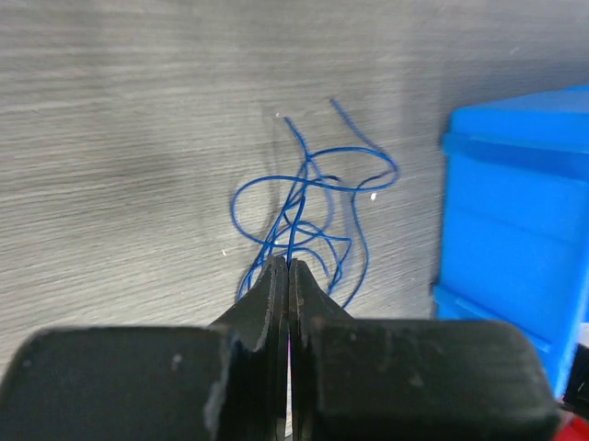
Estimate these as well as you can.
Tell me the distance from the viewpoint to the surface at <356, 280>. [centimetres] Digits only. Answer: 27.6
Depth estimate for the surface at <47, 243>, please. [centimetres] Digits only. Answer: 16.5
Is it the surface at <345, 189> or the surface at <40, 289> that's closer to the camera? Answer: surface at <40, 289>
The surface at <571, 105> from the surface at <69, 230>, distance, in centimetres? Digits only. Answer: 29.8
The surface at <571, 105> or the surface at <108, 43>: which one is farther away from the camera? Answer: surface at <571, 105>
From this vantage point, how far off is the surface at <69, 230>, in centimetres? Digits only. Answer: 16.8
